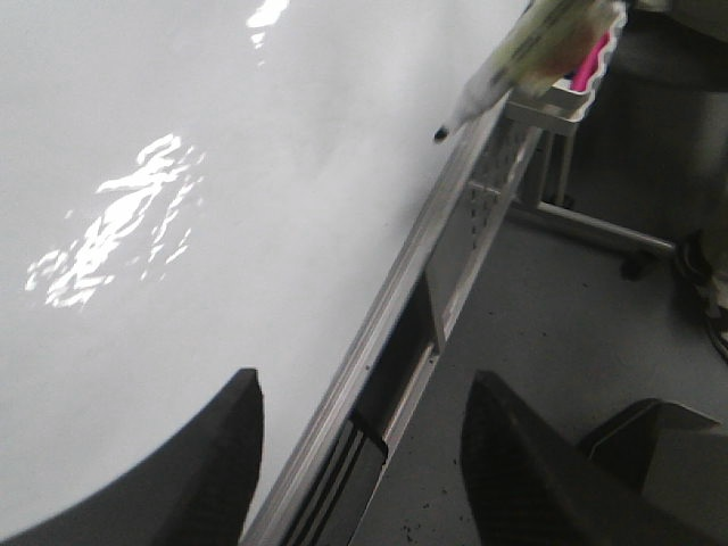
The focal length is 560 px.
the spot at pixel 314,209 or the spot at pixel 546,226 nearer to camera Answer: spot at pixel 314,209
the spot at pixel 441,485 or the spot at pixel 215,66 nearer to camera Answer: spot at pixel 215,66
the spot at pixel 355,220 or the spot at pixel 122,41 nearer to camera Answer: spot at pixel 122,41
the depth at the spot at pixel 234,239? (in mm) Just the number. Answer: 280
